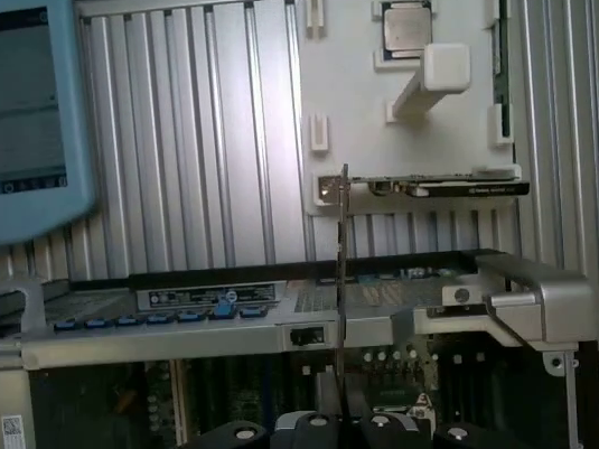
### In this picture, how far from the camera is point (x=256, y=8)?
about 42.0 centimeters

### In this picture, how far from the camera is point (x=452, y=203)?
about 41.7 centimeters

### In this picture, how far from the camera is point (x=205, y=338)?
about 26.3 centimeters

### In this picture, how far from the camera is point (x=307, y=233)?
about 42.7 centimeters

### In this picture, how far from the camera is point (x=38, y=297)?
about 30.1 centimeters

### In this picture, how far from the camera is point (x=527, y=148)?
about 41.4 centimeters

